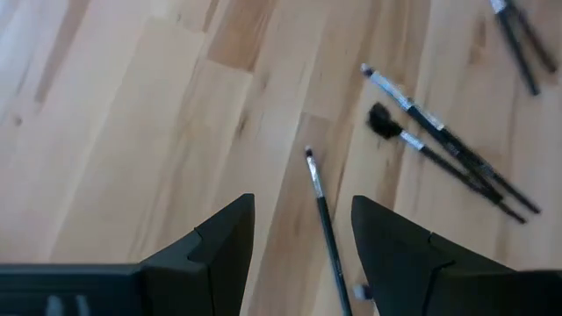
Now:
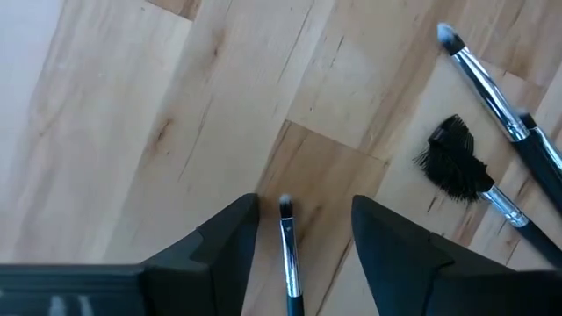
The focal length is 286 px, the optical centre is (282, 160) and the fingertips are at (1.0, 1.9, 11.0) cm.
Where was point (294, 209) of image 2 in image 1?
[313, 152]
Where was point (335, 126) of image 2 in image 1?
[326, 112]
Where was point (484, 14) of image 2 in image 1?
[380, 58]
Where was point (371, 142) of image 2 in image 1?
[343, 117]
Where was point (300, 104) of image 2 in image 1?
[307, 104]
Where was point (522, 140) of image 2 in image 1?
[410, 109]
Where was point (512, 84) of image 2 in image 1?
[400, 86]
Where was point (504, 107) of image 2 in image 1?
[399, 96]
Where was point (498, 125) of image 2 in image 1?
[398, 104]
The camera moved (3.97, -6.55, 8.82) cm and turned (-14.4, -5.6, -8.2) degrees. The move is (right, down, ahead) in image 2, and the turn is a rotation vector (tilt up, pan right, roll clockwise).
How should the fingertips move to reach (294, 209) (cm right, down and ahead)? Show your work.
In image 1: (313, 152)
Lens distortion: small
Corrected for the turn = (313, 152) rotated by (14.4, 5.6, 8.2) degrees = (350, 84)
Shift in y = 84 - 209 = -125 px
Pixels from centre = 84 - 160 = -76 px
Depth = (focal length * move down - pixels from centre * move ahead) / shift = (286 * (-6.55) - (-76) * 8.82) / (-125) = (-1873.3 - (-670.32)) / (-125) = -1202.98 / (-125) = 9.6 cm
Right of the camera = (x - centre x) * depth / focal length = (294 - 282) * 9.6 / 286 = 0.4 cm
Down from the camera = (y - centre y) * depth / focal length = (209 - 160) * 9.6 / 286 = 1.6 cm
From the fingertips = (right, down, depth) - fingertips = (0.4, 1.6, 9.6) - (1.0, 1.9, 11.0) = (-0.6, -0.3, -1.4) cm
Is that point where the fingertips would close? yes
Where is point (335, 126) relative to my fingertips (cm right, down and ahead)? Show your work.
In image 1: (326, 112)
Lens distortion: small
Corrected for the turn = (326, 112) rotated by (14.4, 5.6, 8.2) degrees = (372, 41)
Shift in y = 41 - 126 = -85 px
Pixels from centre = 41 - 160 = -119 px
Depth = (focal length * move down - pixels from centre * move ahead) / shift = (286 * (-6.55) - (-119) * 8.82) / (-85) = (-1873.3 - (-1049.58)) / (-85) = -823.72 / (-85) = 9.7 cm
Right of the camera = (x - centre x) * depth / focal length = (335 - 282) * 9.7 / 286 = 1.8 cm
Down from the camera = (y - centre y) * depth / focal length = (126 - 160) * 9.7 / 286 = -1.2 cm
From the fingertips = (right, down, depth) - fingertips = (1.8, -1.2, 9.7) - (1.0, 1.9, 11.0) = (0.8, -3.1, -1.3) cm
Is that point where the fingertips would close? no
